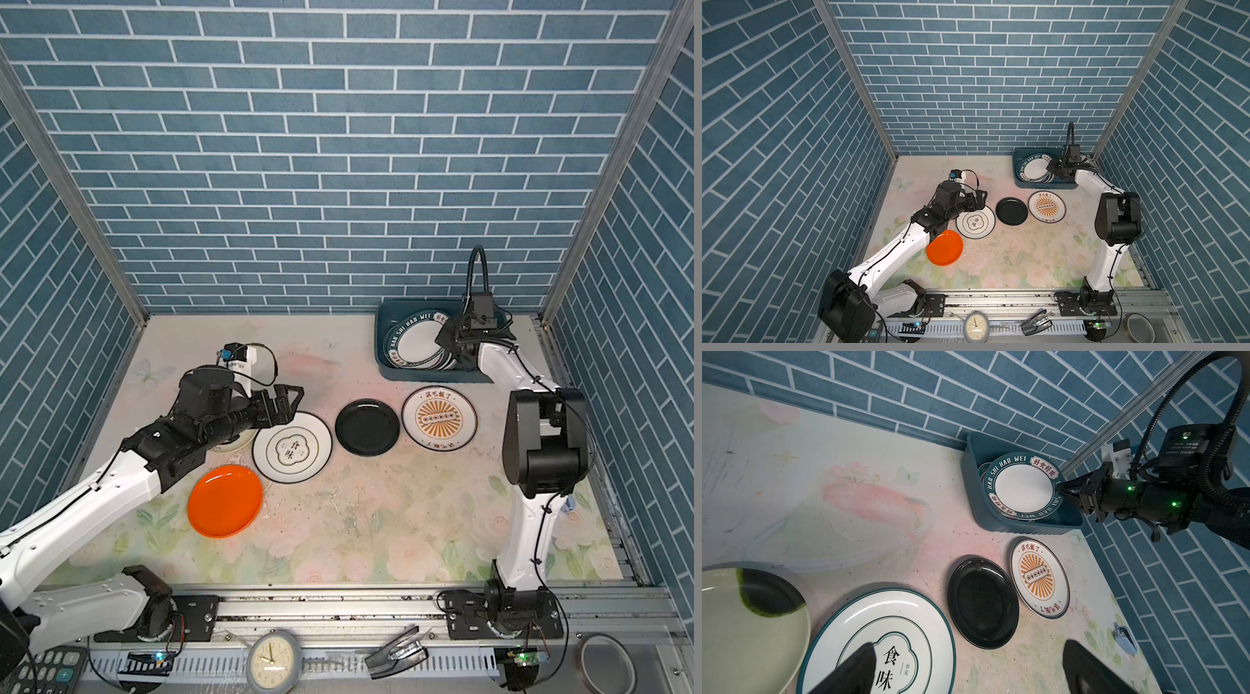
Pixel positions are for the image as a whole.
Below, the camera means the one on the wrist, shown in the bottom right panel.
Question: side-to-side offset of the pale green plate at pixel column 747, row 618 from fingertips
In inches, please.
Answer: left: 9.8

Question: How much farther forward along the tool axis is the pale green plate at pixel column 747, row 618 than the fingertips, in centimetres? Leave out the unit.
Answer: 9.8

